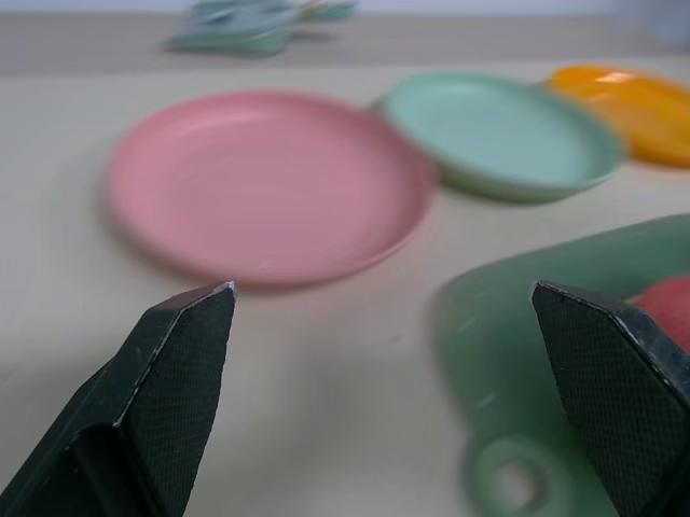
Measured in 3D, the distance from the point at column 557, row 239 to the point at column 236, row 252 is 20.1 centimetres.
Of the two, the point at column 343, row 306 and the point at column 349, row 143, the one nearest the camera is the point at column 343, row 306.
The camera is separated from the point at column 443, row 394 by 18.4 centimetres.
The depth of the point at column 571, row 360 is 8.4 centimetres.
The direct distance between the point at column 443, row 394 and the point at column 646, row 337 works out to 12.6 centimetres.
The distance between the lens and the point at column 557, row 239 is 27.4 centimetres.
